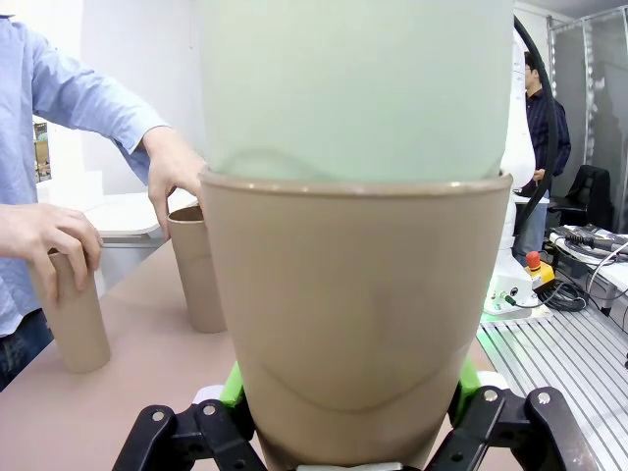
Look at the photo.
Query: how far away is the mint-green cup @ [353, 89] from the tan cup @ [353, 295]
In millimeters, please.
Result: 37 millimeters
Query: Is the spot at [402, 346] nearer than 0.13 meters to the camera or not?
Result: Yes
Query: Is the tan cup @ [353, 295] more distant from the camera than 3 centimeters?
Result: Yes
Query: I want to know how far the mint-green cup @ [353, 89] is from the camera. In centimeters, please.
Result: 5.7 centimeters
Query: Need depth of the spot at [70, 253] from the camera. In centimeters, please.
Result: 30.6 centimeters
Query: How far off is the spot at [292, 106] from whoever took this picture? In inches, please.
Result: 2.4 inches
